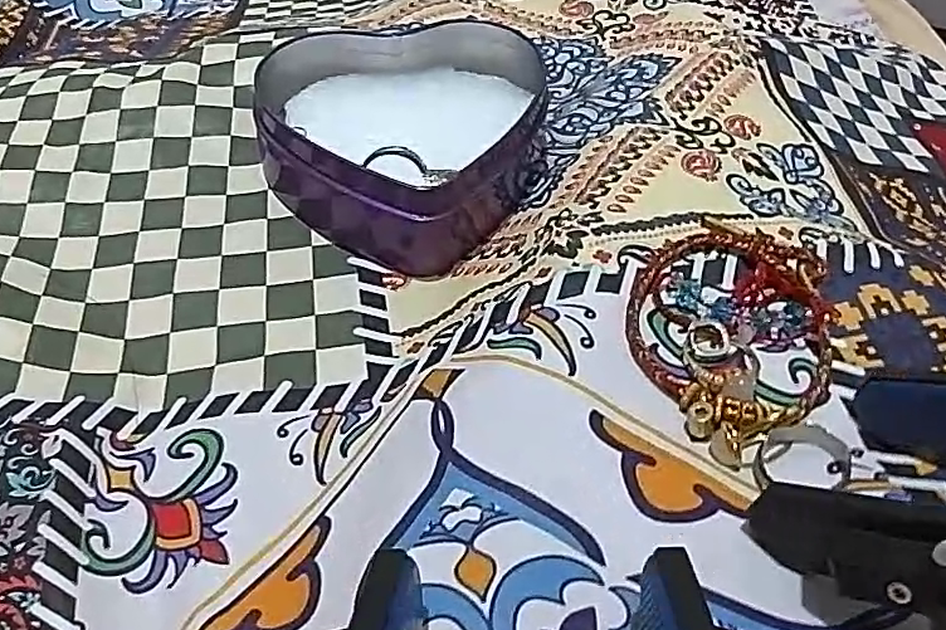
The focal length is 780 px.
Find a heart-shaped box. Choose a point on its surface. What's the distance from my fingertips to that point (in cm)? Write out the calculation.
Where the fingertips would meet: at (533, 579), depth ≈ 13.1 cm
Heart-shaped box: at (409, 228), depth ≈ 22.3 cm
Ahead = object depth - fingertip depth = 22.3 - 13.1 = 9.2 cm
Right of the fingertips ≈ -3.6 cm
Down from the fingertips ≈ -7.9 cm
Distance = √(ahead² + right² + down²) = √(9.2² + (-3.6)² + (-7.9)²) = 12.6 cm
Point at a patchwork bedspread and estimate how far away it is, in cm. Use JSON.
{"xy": [74, 433], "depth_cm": 17.6}
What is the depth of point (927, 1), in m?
1.724
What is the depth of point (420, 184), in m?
0.220
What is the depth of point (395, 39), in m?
0.267
